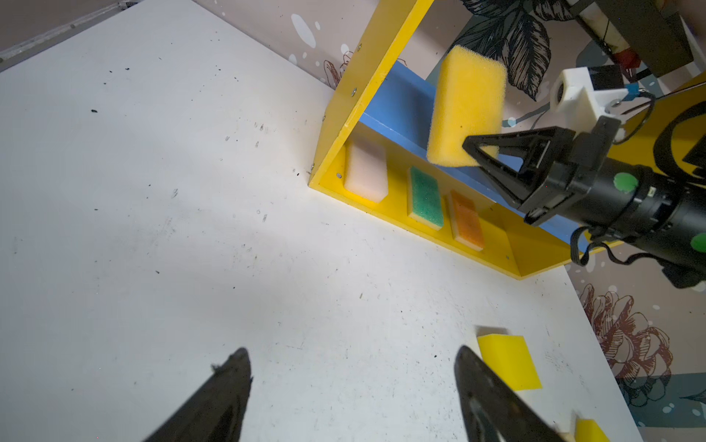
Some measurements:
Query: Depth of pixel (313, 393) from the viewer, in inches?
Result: Looking through the camera, pixel (313, 393) is about 9.9 inches away.
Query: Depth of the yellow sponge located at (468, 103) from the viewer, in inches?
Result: Looking through the camera, the yellow sponge located at (468, 103) is about 10.6 inches away.
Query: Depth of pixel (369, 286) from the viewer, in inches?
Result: Looking through the camera, pixel (369, 286) is about 13.7 inches away.
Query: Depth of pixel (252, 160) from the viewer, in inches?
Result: Looking through the camera, pixel (252, 160) is about 13.9 inches away.
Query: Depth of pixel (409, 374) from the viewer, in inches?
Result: Looking through the camera, pixel (409, 374) is about 12.4 inches away.
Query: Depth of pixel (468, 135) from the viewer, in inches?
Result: Looking through the camera, pixel (468, 135) is about 10.5 inches away.
